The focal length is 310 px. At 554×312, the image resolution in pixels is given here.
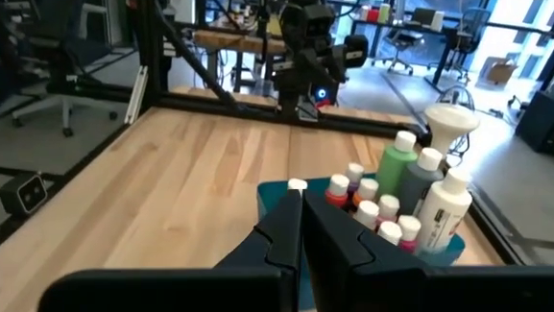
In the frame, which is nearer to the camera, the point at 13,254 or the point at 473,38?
the point at 13,254

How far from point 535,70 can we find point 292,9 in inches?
187.16

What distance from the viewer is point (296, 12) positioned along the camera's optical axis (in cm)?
56.6

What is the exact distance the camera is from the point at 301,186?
43.6cm

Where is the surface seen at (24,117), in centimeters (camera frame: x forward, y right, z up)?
(217.7, -178.0, 27.0)

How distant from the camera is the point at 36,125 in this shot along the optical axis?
2.110 m

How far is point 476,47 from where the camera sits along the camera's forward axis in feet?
12.946

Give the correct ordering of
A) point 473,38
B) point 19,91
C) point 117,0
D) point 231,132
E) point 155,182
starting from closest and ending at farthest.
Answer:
1. point 155,182
2. point 231,132
3. point 19,91
4. point 117,0
5. point 473,38

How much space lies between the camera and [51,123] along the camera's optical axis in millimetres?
2156

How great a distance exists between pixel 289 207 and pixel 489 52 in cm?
517.7

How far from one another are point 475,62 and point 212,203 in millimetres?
4885

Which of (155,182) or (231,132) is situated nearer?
(155,182)

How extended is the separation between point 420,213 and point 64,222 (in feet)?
1.647

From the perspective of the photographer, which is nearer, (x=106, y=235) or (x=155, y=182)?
(x=106, y=235)

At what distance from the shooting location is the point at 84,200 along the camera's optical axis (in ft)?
1.618

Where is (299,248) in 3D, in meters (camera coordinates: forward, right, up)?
(0.069, 0.005, -0.020)

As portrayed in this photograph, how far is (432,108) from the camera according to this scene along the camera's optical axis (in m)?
0.582

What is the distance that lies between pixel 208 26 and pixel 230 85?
3.293 ft

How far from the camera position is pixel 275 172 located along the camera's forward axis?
24.89 inches

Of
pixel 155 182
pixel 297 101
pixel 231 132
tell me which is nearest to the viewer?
pixel 155 182

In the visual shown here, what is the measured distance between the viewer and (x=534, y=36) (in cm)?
388.5

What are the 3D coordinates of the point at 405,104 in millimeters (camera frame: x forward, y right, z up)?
(3301, 1367, 551)

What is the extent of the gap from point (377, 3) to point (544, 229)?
10.238 ft
